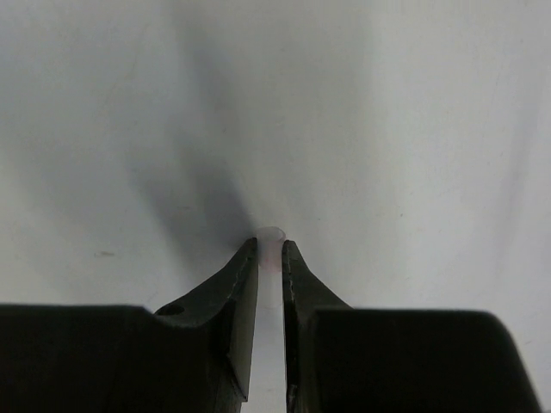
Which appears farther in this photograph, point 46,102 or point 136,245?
point 136,245

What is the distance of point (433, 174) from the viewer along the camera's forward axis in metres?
0.16

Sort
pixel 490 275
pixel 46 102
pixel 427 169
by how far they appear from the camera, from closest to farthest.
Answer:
1. pixel 46 102
2. pixel 427 169
3. pixel 490 275

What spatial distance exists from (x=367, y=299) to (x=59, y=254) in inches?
6.20

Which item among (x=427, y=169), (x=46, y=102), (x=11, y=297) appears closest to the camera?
(x=46, y=102)

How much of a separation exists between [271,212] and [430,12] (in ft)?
0.32

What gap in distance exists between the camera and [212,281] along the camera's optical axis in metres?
0.10

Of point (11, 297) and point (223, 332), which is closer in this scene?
point (223, 332)

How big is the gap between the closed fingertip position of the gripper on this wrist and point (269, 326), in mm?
59

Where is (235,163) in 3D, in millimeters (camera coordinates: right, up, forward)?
(-18, 15, 128)

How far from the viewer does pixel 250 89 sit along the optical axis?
0.12 metres

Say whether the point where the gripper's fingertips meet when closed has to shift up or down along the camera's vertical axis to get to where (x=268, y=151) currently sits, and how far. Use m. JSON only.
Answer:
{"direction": "up", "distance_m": 0.039}

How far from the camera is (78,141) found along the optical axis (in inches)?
4.21

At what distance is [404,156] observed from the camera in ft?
0.50

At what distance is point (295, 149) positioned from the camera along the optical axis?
5.24 inches

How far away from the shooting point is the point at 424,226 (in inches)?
7.17

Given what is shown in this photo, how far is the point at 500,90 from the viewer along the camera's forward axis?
151 mm

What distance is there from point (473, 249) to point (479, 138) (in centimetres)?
7.9

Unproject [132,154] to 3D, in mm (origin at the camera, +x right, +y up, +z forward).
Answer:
(-51, 17, 114)

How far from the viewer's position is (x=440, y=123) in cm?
14.9

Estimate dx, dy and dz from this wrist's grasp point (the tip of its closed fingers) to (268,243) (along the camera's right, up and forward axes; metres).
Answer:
(-0.001, 0.001, 0.003)

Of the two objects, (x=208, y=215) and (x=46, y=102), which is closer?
(x=46, y=102)

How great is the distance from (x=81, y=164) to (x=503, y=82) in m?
0.17

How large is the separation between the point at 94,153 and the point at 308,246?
0.10m

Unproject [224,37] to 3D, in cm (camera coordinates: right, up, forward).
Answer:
(-1.8, 5.2, 10.5)

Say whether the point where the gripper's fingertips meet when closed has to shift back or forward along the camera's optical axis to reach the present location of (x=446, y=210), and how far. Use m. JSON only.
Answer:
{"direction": "forward", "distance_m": 0.032}

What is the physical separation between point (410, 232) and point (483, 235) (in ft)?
0.19
